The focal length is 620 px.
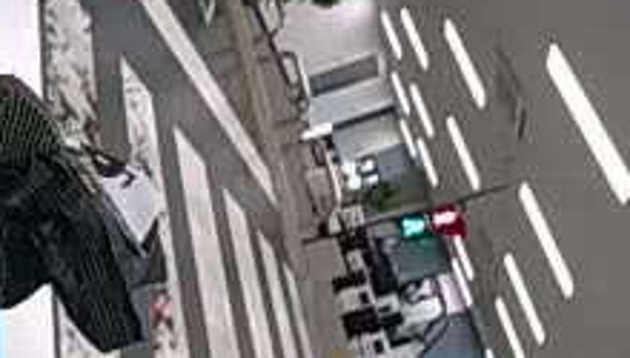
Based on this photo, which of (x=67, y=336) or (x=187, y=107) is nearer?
(x=67, y=336)

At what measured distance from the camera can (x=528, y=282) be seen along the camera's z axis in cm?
762.0

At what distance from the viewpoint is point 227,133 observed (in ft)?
18.490

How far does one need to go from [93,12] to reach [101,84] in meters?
0.468

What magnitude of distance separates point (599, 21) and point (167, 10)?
309.5cm

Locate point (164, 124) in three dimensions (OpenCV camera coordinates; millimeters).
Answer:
(-928, -333, 3751)

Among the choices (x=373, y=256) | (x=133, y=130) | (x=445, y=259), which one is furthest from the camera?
(x=445, y=259)

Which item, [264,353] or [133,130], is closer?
[133,130]

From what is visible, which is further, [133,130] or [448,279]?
[448,279]

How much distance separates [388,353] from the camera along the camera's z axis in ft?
31.190

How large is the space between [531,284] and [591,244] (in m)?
2.296

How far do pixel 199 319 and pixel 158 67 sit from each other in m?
1.745

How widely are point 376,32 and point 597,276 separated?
5256 millimetres

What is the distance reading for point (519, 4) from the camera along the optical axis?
17.141ft

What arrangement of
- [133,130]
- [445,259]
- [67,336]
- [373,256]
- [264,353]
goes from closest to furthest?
[67,336]
[133,130]
[264,353]
[373,256]
[445,259]

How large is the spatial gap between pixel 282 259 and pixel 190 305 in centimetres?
325.0

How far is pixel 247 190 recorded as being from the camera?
571.0cm

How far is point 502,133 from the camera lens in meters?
6.682

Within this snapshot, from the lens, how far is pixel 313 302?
23.567 ft

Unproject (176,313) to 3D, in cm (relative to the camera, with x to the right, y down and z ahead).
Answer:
(-67.2, 64.7, 293.3)

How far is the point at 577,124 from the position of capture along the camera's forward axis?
4868mm

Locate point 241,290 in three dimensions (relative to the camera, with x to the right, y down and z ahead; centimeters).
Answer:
(-52.3, 78.5, 433.4)

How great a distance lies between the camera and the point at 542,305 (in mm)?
7528
